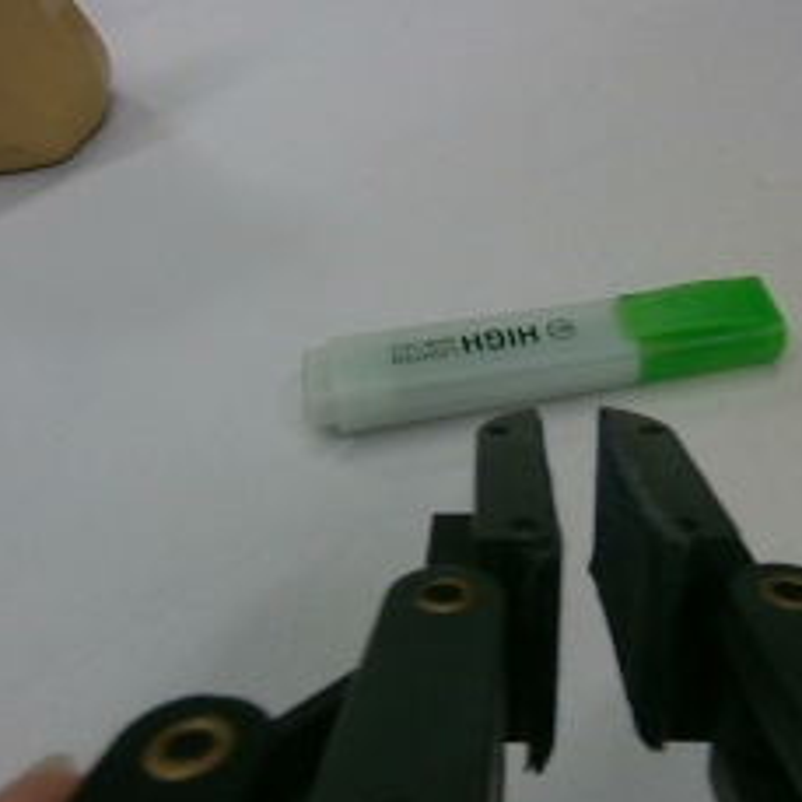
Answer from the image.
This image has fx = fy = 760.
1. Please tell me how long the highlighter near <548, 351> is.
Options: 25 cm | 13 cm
13 cm
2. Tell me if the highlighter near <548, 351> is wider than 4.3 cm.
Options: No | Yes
No
